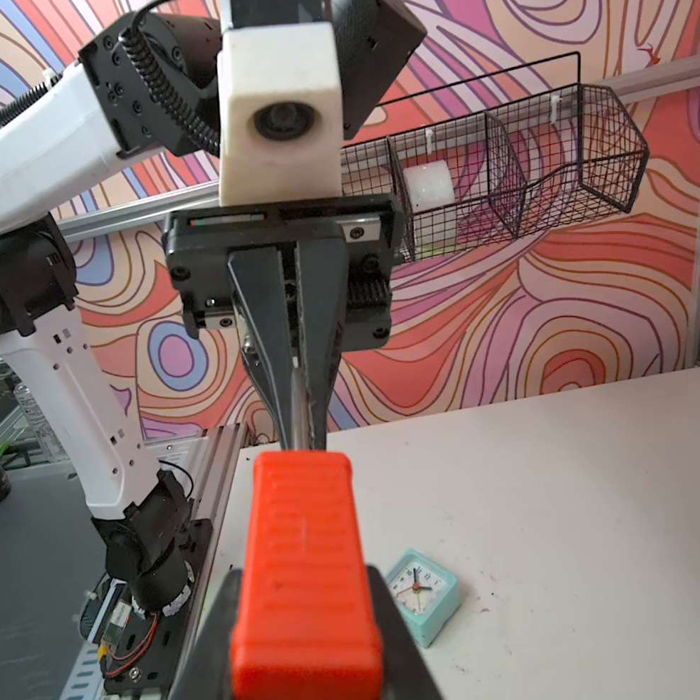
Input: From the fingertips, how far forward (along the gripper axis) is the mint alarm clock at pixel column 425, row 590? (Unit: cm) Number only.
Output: 23.7
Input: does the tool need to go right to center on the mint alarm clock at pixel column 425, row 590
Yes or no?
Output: Yes.
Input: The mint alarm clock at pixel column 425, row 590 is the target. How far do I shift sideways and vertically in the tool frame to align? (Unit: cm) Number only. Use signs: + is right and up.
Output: 12.8, -33.5
